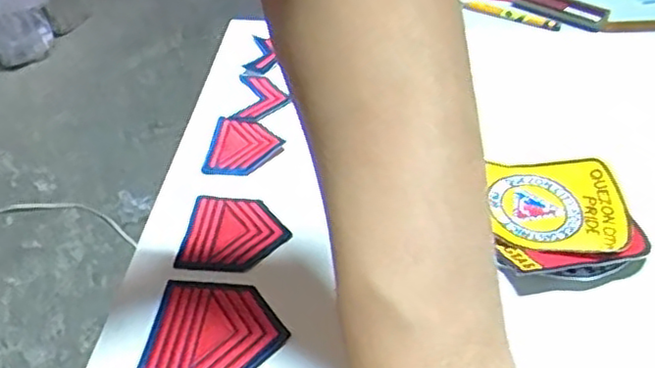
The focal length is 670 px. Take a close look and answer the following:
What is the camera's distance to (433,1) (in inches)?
9.51

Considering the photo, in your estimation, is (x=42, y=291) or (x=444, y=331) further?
(x=42, y=291)

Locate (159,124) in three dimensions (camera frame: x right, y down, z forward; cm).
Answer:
(-43.1, -15.2, 171.6)

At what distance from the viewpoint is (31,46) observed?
77.67 inches

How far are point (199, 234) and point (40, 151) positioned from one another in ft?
4.670

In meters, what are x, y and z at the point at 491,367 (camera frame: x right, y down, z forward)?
(0.053, 0.059, 0.218)

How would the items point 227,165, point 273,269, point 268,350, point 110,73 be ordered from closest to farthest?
1. point 268,350
2. point 273,269
3. point 227,165
4. point 110,73

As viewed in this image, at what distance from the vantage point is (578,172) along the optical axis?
1.394ft

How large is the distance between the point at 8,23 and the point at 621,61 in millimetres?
1746

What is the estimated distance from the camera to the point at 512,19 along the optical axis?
2.166 ft

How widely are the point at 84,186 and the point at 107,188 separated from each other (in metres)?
0.062

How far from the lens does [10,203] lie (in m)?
1.579

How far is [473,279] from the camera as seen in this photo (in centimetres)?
22.5

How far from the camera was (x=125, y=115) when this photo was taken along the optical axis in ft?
5.868

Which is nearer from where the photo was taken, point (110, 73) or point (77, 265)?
point (77, 265)

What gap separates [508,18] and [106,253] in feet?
3.309

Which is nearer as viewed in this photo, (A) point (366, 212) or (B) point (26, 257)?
(A) point (366, 212)

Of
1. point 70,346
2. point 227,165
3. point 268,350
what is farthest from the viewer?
point 70,346

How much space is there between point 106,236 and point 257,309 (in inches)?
45.57

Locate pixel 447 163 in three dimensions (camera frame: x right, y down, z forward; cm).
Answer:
(4.1, -0.7, 22.9)

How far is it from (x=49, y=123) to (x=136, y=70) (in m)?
0.298

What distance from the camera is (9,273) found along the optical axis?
133.6 cm

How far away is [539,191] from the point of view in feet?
1.369
